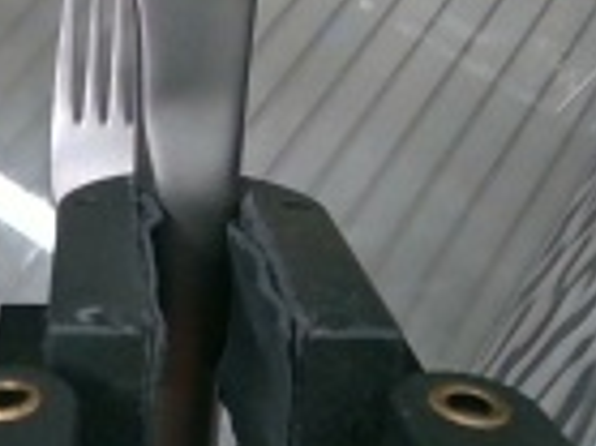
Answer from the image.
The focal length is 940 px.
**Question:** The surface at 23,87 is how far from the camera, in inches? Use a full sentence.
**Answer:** In camera coordinates, the surface at 23,87 has a depth of 8.3 inches.

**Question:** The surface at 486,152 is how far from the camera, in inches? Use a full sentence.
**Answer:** In camera coordinates, the surface at 486,152 has a depth of 9.0 inches.

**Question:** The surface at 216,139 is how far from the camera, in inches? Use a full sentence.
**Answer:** In camera coordinates, the surface at 216,139 has a depth of 3.2 inches.

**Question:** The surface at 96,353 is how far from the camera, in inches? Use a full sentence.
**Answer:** In camera coordinates, the surface at 96,353 has a depth of 2.7 inches.

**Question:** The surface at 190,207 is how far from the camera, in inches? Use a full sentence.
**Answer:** In camera coordinates, the surface at 190,207 has a depth of 3.3 inches.

